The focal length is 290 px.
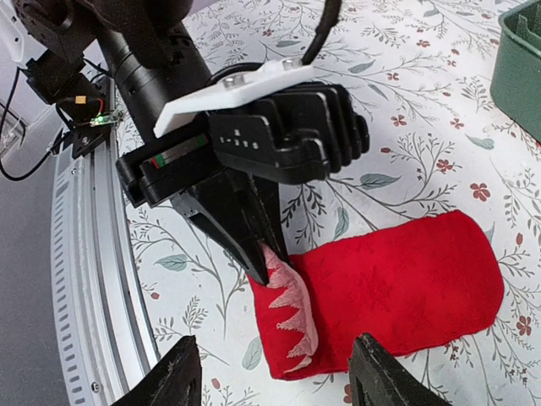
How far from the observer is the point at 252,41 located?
0.35 metres

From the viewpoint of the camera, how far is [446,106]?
223 millimetres

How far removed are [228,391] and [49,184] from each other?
386 millimetres

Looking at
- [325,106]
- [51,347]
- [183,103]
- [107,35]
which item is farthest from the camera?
[51,347]

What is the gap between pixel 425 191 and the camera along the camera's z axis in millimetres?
194

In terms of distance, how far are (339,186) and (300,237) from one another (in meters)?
0.05

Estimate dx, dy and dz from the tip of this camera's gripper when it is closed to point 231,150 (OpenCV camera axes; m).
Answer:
(-0.015, -0.069, 0.002)

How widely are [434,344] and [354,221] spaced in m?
0.10

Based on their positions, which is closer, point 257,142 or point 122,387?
point 257,142

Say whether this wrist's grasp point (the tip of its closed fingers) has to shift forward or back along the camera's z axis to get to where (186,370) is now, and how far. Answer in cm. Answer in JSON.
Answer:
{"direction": "back", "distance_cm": 1.8}

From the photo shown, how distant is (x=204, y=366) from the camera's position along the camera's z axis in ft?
0.59

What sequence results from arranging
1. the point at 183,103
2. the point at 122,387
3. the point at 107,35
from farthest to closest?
the point at 122,387
the point at 107,35
the point at 183,103

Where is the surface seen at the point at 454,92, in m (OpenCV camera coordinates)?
(0.177, -0.105, 0.227)

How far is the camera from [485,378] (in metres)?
0.12

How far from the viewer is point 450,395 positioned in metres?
0.13

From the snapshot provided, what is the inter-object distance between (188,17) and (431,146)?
511mm

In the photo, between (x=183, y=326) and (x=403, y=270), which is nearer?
(x=403, y=270)

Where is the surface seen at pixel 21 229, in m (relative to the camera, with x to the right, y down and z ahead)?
(-0.382, 0.044, 0.323)

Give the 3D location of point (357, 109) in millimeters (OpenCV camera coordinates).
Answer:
(78, -84, 247)

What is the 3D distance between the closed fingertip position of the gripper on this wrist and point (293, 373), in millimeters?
69

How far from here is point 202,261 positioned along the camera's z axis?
0.717 feet

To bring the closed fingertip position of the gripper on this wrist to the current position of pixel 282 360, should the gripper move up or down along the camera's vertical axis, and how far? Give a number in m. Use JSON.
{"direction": "down", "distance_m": 0.033}

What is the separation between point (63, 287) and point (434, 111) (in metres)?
0.41

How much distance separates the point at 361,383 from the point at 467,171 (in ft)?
0.61

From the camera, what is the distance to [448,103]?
223mm

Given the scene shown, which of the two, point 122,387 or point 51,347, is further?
point 51,347

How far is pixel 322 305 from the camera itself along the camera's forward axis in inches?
6.64
